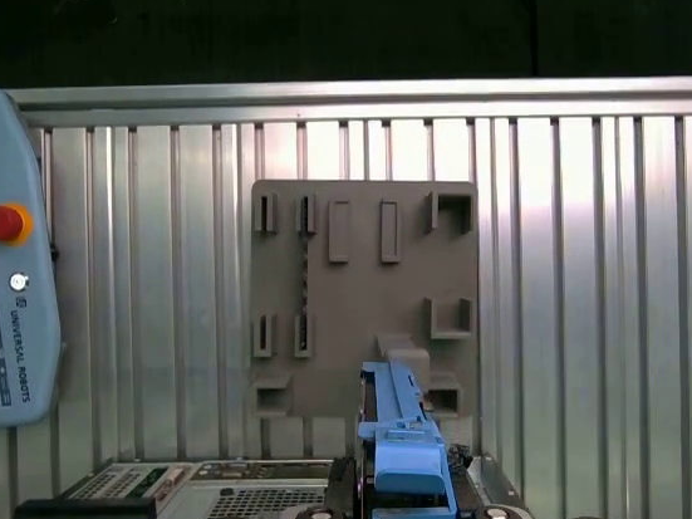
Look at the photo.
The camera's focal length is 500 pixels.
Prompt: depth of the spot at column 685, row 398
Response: Estimated at 447 millimetres.

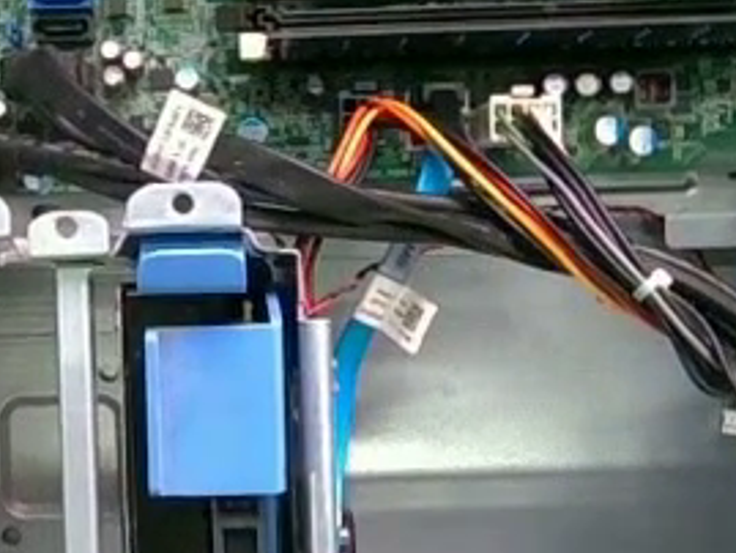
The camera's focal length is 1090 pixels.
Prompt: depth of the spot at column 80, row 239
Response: Estimated at 160 millimetres.

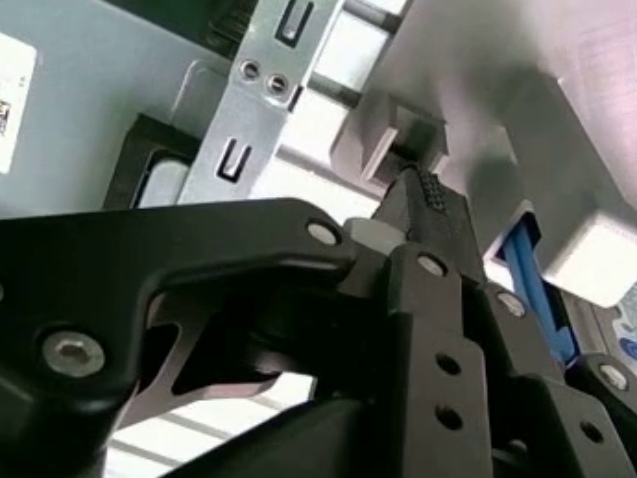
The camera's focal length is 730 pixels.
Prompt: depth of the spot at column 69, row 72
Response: Estimated at 185 millimetres.

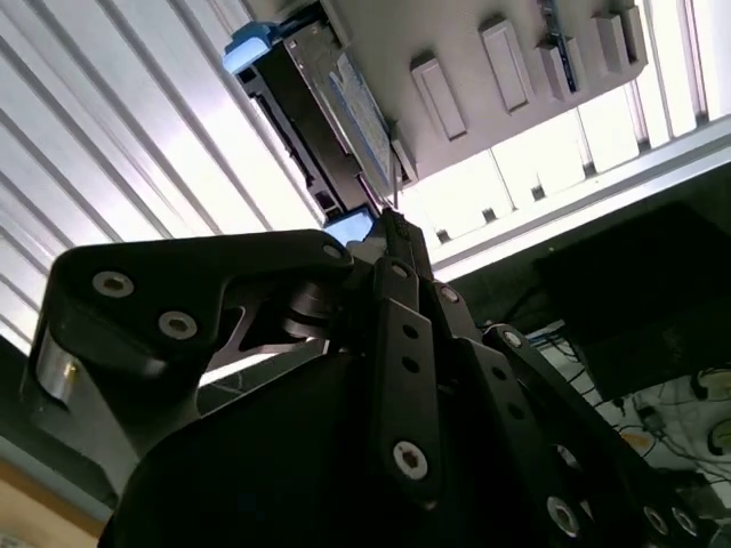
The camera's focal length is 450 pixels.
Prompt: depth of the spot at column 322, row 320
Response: Estimated at 112 millimetres.

